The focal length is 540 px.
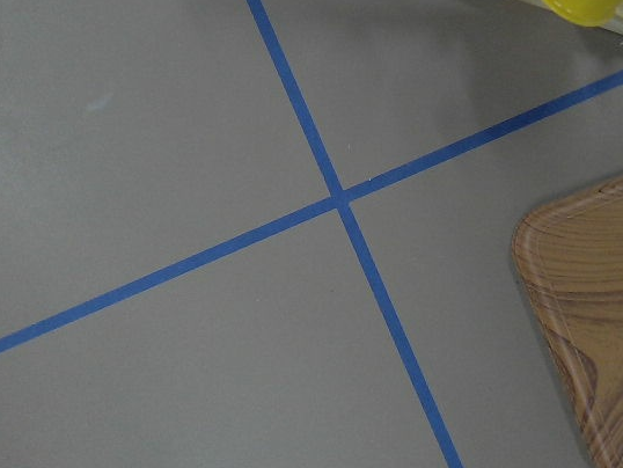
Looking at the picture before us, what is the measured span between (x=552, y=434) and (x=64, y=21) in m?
0.490

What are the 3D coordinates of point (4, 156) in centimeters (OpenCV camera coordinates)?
(-24.0, -6.0, 42.6)

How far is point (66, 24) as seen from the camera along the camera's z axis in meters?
0.421

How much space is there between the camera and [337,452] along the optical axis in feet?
1.346

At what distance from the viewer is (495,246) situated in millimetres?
400

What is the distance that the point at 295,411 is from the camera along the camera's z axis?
0.412 metres

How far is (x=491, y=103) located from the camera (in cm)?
39.9

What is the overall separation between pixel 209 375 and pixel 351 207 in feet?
0.554

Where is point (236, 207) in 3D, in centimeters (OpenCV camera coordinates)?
(-5.7, -2.0, 41.3)

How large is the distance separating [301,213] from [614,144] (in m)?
0.239

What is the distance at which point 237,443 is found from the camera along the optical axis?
41.5cm

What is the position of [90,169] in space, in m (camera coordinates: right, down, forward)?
(-0.171, -0.050, 0.421)

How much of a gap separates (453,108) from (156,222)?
0.795 ft

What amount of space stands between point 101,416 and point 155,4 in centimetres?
32.2

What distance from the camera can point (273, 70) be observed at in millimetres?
410

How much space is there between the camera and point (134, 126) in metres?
0.418

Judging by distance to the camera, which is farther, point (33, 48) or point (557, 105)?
point (33, 48)

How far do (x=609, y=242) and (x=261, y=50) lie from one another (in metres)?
0.293

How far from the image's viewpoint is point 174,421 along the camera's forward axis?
419 millimetres
